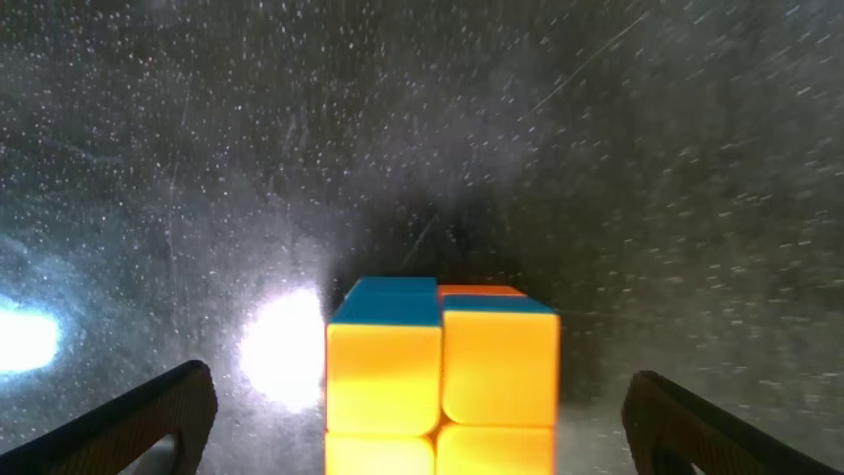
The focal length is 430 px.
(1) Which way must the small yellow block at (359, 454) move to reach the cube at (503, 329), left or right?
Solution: right
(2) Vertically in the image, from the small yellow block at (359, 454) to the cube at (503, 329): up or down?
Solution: up
